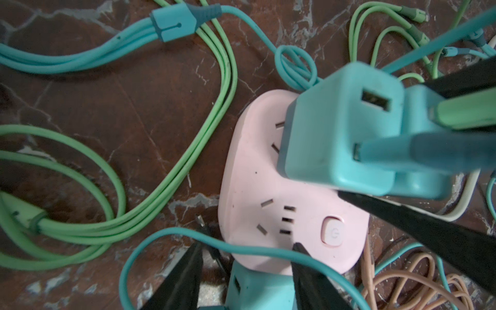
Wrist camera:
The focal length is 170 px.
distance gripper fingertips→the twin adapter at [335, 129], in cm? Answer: 7.6 cm
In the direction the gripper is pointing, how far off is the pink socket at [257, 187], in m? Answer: 0.016 m
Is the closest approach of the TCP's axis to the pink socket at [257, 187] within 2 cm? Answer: no
